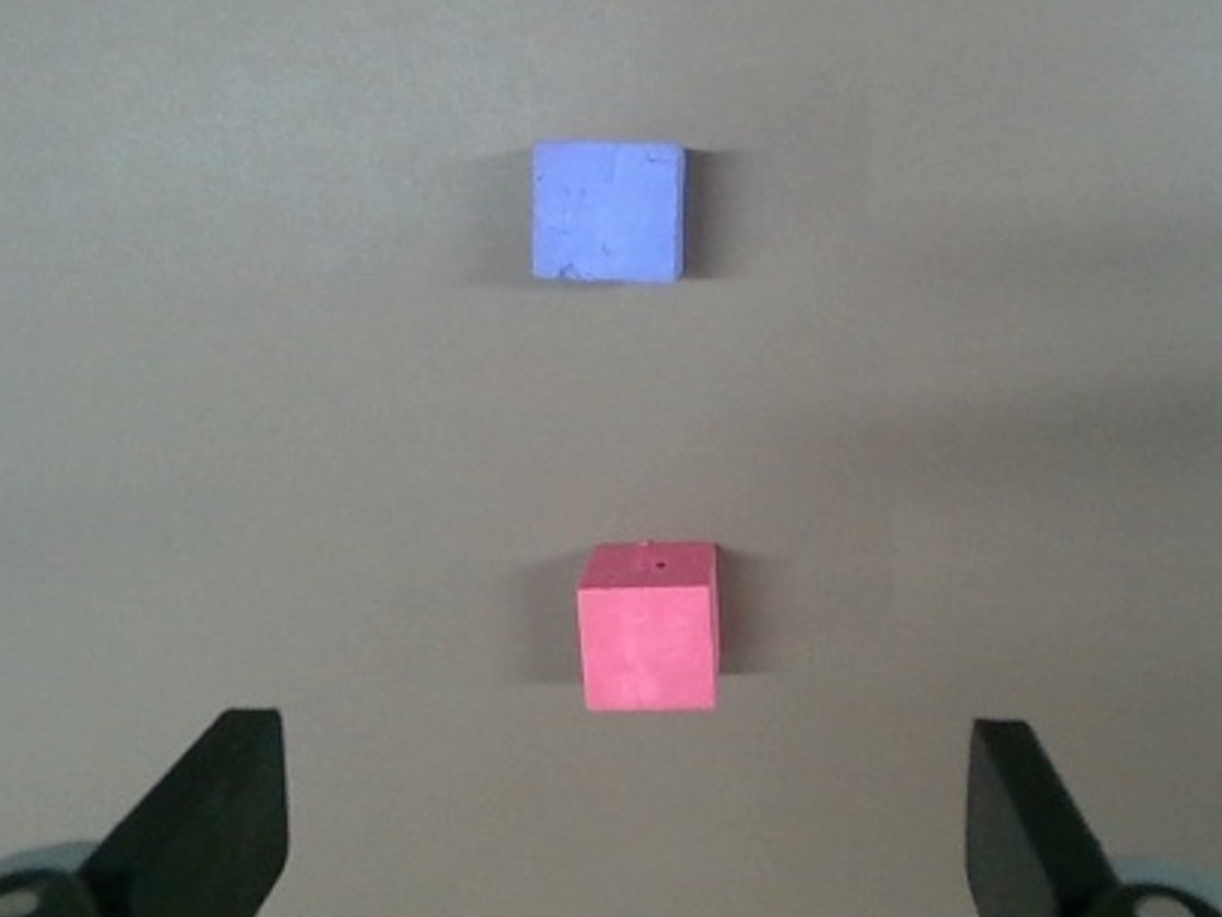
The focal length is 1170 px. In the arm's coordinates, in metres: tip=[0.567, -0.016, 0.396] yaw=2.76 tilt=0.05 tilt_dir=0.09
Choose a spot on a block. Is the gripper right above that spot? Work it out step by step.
Block: at (648, 594)
Spot straight below the gripper: (721, 380)
Offset right in the picture ≈ -0.032 m
Offset up in the picture ≈ -0.088 m
Picture right, in the arm's axes = (cos(yaw), sin(yaw)) = (cos(2.76), sin(2.76)) = (-0.928, 0.372)
Picture up, in the arm's axes = (-sin(yaw), cos(yaw)) = (-0.372, -0.928)
Move = offset right · picture right + offset up · picture up = -0.032 · (-0.928, 0.372) + (-0.088) · (-0.372, -0.928) = (0.062, 0.070) m
Target = tip + move = (0.567, -0.016) + (0.062, 0.070) = (0.629, 0.054) m
Distance to move = √(0.062² + 0.070²) = 0.094 m
Lined up (within 0.02 m)? 0.094 ≥ 0.02, so no
